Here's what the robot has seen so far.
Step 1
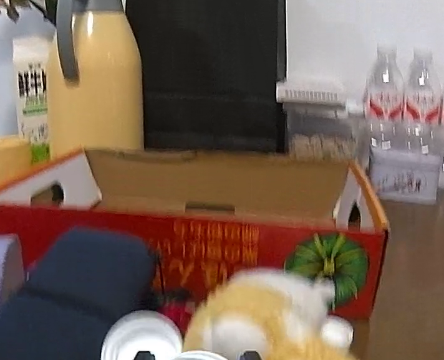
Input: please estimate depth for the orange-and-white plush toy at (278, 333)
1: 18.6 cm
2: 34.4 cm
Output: 1
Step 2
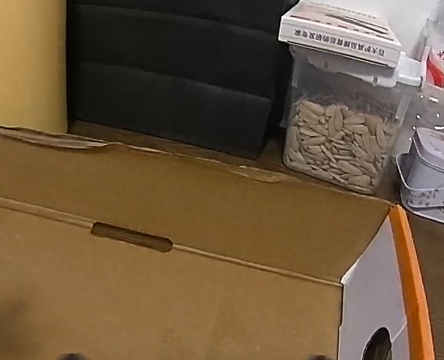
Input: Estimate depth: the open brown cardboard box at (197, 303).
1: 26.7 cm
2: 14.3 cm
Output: 1
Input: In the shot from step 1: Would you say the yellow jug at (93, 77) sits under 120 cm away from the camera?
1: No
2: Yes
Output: 2
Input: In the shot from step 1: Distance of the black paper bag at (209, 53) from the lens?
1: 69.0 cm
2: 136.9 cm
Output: 1
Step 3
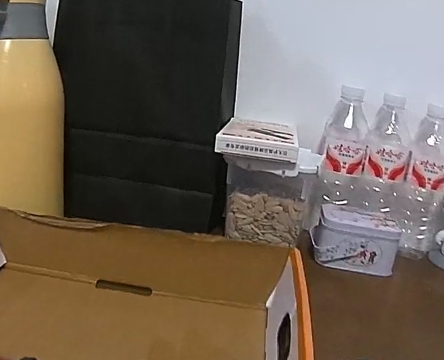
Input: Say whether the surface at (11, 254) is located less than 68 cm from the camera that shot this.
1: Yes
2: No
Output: 1
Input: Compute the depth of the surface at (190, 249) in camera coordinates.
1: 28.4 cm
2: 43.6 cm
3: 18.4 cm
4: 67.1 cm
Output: 2
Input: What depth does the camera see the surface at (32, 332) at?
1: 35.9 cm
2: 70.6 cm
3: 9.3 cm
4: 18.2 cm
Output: 1
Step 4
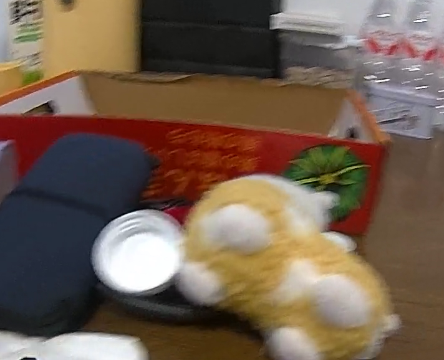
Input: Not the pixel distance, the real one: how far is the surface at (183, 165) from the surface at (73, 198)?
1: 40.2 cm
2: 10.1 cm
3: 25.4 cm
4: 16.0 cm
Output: 2
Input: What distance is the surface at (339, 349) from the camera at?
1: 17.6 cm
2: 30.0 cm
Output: 1
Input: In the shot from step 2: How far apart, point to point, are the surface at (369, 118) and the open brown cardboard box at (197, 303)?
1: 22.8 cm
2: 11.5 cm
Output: 1
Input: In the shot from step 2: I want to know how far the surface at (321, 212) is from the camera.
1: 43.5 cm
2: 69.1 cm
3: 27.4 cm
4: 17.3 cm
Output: 3
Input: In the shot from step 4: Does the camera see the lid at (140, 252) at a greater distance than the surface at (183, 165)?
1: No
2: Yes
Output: 1
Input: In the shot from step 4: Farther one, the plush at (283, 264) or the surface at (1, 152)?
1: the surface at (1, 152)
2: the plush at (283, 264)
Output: 1
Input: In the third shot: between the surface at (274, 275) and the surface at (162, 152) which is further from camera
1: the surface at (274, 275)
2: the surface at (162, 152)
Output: 2
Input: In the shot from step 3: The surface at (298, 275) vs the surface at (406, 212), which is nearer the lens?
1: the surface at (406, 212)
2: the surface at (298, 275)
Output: 2
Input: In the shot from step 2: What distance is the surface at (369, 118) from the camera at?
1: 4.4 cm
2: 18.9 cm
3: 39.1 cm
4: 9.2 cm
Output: 3
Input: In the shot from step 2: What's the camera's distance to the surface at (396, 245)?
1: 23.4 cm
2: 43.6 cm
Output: 1
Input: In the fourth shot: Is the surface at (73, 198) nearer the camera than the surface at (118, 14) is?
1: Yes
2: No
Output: 1
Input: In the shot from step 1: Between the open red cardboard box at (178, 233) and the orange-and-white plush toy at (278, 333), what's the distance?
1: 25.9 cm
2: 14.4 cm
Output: 2
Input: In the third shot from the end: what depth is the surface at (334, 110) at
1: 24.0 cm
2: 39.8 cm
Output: 2
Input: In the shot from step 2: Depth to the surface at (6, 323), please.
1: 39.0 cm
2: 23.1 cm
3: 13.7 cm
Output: 2
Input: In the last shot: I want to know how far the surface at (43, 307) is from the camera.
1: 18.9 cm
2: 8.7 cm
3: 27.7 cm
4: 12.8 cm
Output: 1
